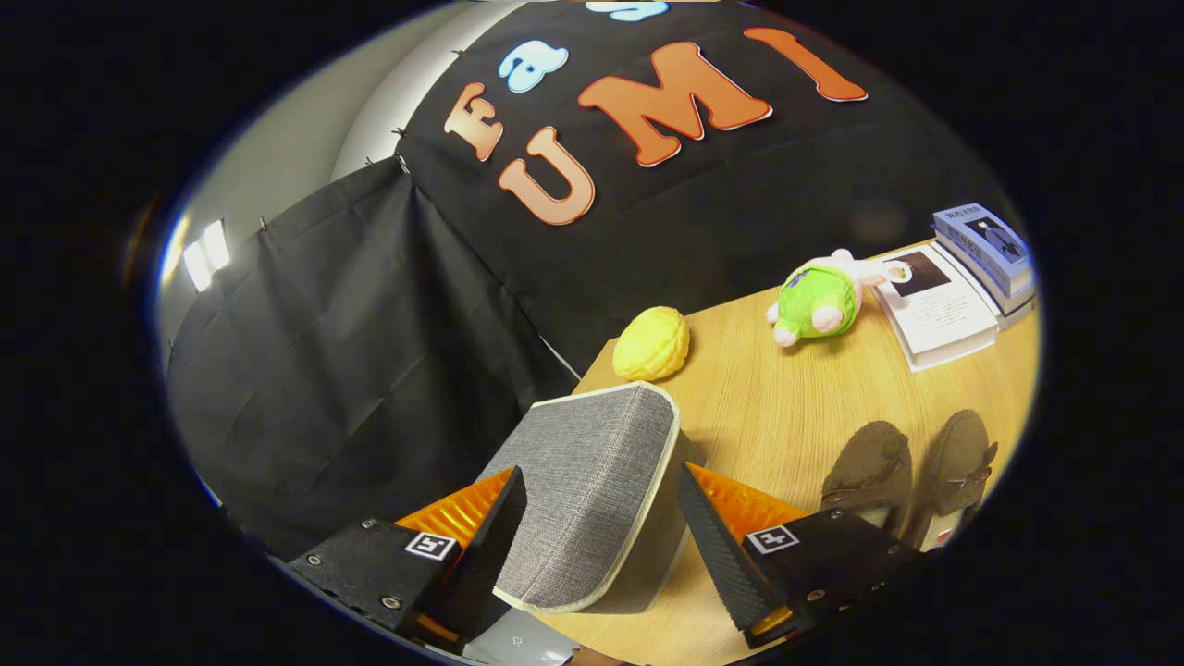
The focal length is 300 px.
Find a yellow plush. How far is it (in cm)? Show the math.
Position in the image: (651, 350)
Endpoints: (618, 341), (688, 345)
Size in pixels = √((688 − 618)² + (345 − 341)²) = 70 px
True size ≈ 13.7 cm
Distance = focal length × true size ÷ size in pixels = 300 × 13.7 ÷ 70 = 58.7 cm
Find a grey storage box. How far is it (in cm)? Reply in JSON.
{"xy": [598, 445], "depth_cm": 24.0}
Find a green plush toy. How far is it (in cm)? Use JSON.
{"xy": [820, 299], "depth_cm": 32.2}
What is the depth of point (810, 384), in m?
0.343
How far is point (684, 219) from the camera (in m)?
0.659
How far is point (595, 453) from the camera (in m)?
0.234
